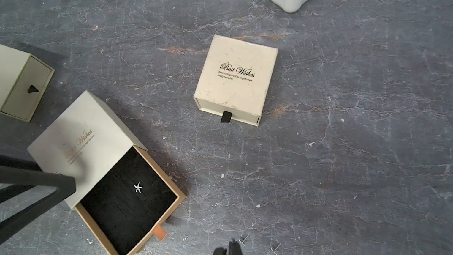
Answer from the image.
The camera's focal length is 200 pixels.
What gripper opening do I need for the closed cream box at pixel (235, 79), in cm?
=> About 8.2 centimeters.
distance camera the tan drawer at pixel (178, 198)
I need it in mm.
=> About 233 millimeters.
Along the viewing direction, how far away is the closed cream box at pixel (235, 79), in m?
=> About 0.235 meters.
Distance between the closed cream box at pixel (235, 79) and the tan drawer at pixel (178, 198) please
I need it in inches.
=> About 5.7 inches.
